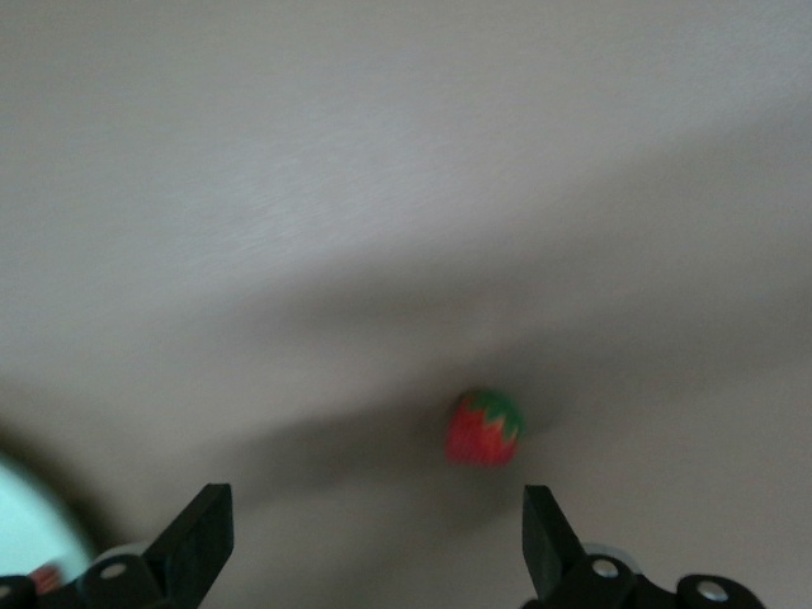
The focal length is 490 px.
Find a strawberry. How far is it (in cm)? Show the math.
Position in the image: (486, 428)
Edge pixels: (481, 464), (491, 390)
Size in pixels = √((491 − 481)² + (464 − 390)²) = 75 px
Physical size ≈ 3.3 cm
Distance from the camera = focal length × physical size ÷ size in pixels = 490 × 3.3 ÷ 75 = 21.6 cm
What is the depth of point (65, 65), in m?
0.192
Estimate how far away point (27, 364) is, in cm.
20.4
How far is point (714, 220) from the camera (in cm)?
22.5
